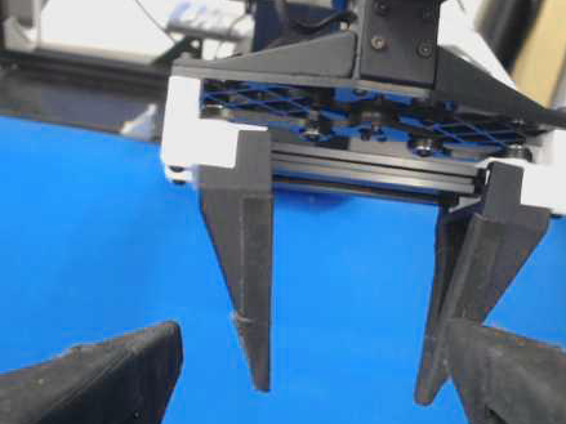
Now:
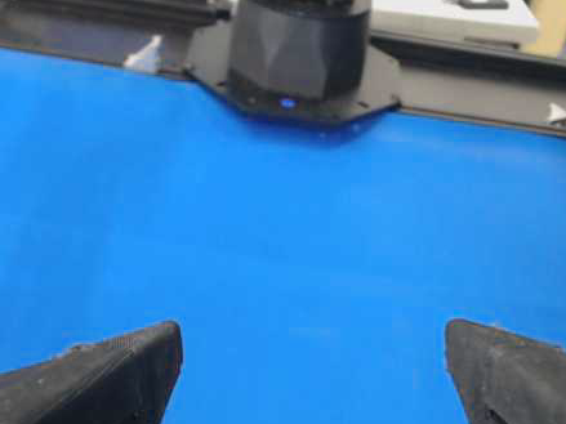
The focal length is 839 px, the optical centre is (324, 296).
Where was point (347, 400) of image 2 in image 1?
out of view
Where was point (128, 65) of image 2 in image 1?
[124, 132]
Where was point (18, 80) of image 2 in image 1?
[17, 147]
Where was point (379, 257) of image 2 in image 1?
[368, 318]
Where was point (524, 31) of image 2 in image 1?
hidden
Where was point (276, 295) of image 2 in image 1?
hidden
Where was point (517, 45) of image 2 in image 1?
hidden
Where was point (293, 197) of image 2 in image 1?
[283, 260]
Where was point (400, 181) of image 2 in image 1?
[387, 244]
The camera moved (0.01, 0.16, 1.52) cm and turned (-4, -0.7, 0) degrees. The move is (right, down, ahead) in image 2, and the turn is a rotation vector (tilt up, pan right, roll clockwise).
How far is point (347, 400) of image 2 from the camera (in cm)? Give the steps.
Same point in image 1: out of view, so can't triangulate
Depth by eye ≈ 50.6 cm
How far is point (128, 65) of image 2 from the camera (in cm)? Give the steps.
Same point in image 1: (124, 132)
Lens distortion: small
Without the rotation = (124, 132) rotated by (4, 0.7, 0) degrees = (132, 71)
Disparity in y = 71 - 65 = 6 px, too small to triangulate
Depth by eye ≈ 74.4 cm
